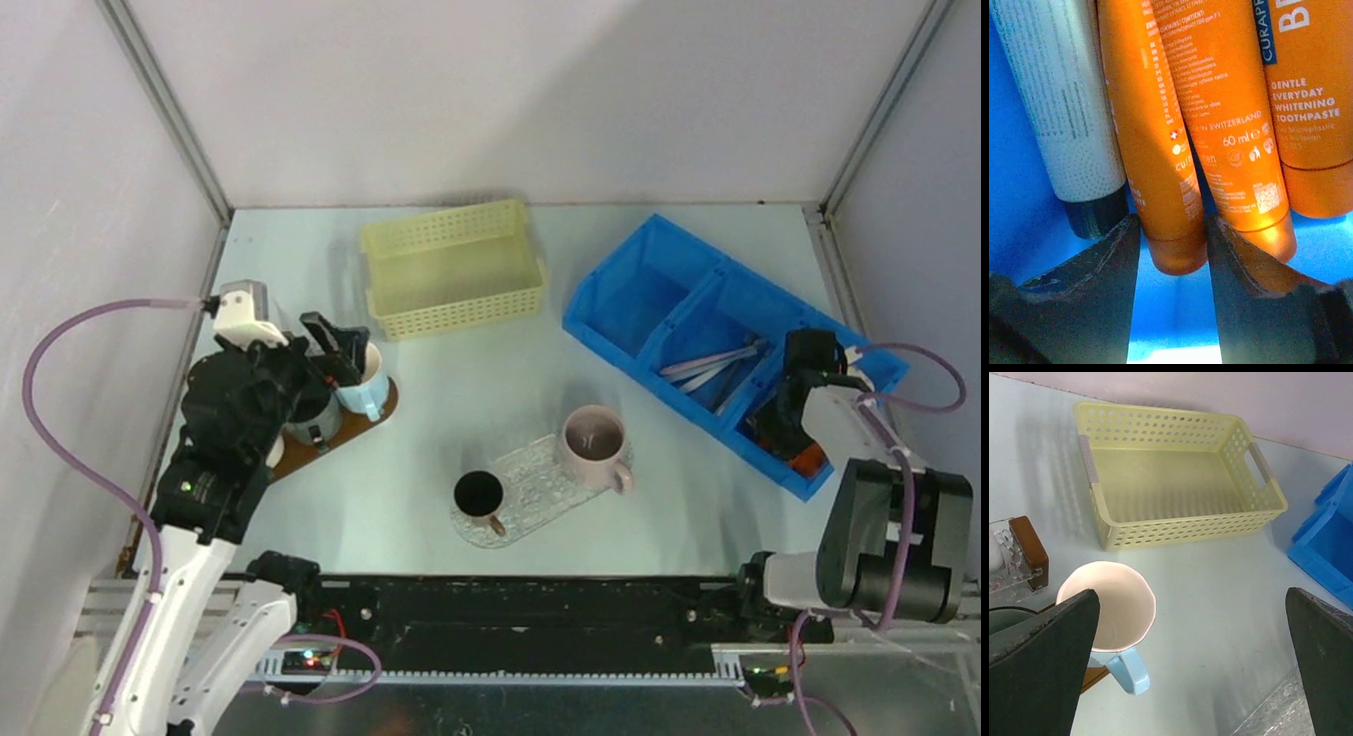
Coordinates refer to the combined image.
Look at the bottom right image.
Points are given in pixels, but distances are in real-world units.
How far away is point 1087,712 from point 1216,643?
0.183 metres

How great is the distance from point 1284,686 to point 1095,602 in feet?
1.281

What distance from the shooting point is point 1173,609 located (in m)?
0.450

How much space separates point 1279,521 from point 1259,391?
0.262m

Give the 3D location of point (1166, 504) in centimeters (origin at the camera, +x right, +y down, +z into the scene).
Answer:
(-0.7, -8.0, 53.1)

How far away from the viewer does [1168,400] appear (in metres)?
0.637

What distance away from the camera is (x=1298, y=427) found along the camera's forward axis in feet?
2.350

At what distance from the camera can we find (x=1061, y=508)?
47.1 cm

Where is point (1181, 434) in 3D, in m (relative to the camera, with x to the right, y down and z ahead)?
(0.020, -0.211, 0.572)

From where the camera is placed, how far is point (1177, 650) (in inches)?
16.70

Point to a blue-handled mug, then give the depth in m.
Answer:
(1107, 603), 0.302 m

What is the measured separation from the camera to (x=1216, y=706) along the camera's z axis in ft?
1.330

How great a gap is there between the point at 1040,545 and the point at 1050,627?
271mm

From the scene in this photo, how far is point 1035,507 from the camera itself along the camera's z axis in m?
0.459

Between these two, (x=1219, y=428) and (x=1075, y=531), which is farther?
(x=1219, y=428)

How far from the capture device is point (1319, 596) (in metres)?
0.547

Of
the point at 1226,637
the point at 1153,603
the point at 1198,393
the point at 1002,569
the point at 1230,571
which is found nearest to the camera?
the point at 1153,603

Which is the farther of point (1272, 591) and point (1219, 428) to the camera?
point (1219, 428)
